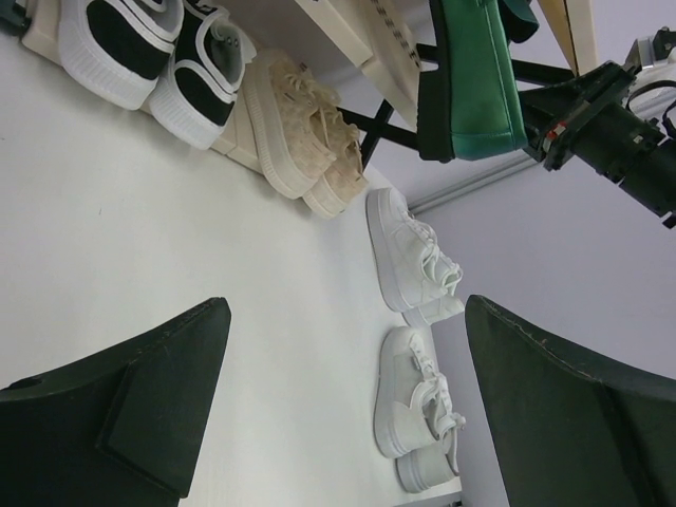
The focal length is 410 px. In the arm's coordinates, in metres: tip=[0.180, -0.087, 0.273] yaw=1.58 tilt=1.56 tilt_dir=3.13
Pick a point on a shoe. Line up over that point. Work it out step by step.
Shoe: pixel (116, 42)
Spot straight below the gripper: (20, 426)
Gap right in the picture ≈ -0.091 m (as if seen from straight overhead; perspective puts the point's pixel right of the landing spot)
Gap up in the picture ≈ 0.266 m
Picture right, in the arm's axes = (cos(yaw), sin(yaw)) = (cos(1.58), sin(1.58)) = (-0.009, 1.000)
Picture up, in the arm's axes = (-sin(yaw), cos(yaw)) = (-1.000, -0.009)
Move = gap right × picture right + gap up × picture up = -0.091 × (-0.009, 1.000) + 0.266 × (-1.000, -0.009) = (-0.265, -0.093) m
Target = tip + move = (0.180, -0.087) + (-0.265, -0.093) = (-0.085, -0.180) m
Length of the move = √((-0.265)² + (-0.093)²) = 0.281 m
Lined up before the move (within 0.02 m)? 0.281 ≥ 0.02, so no
